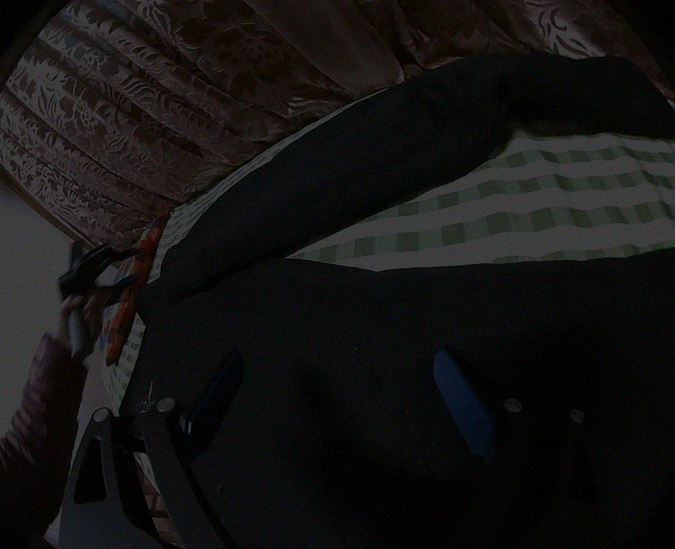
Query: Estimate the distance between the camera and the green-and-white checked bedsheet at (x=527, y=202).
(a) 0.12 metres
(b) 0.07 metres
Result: (a)
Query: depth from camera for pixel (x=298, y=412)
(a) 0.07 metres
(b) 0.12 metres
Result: (b)
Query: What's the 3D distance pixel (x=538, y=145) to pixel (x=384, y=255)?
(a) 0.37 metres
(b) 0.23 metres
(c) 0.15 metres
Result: (c)
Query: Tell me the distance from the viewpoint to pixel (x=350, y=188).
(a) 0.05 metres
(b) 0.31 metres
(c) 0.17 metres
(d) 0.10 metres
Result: (c)
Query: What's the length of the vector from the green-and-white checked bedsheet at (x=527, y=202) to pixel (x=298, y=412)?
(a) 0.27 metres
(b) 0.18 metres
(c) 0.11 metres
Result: (b)
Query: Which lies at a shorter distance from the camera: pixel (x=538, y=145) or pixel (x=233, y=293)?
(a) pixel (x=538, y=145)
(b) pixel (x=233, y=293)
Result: (a)
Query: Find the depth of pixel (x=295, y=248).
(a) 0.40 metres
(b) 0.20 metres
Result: (b)
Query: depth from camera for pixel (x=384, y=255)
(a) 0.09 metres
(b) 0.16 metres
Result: (b)
